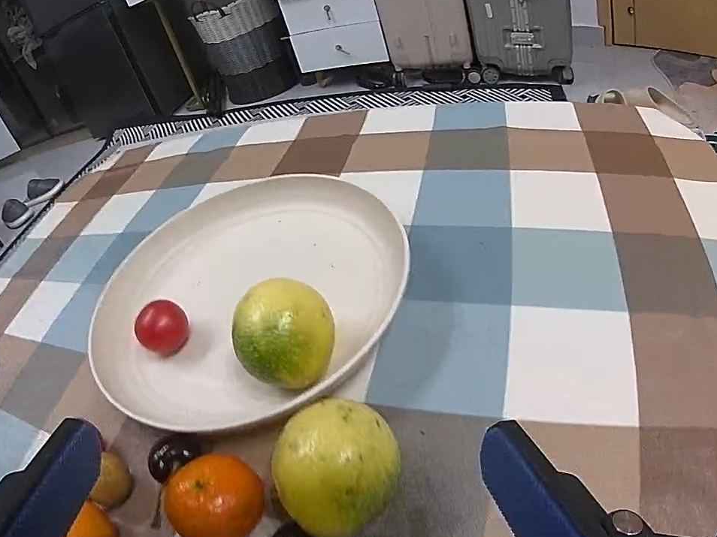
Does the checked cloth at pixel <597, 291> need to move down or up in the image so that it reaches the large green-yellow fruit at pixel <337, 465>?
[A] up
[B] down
B
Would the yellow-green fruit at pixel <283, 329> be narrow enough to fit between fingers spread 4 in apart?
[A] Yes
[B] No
A
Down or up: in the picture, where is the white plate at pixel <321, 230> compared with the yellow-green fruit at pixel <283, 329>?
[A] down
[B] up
B
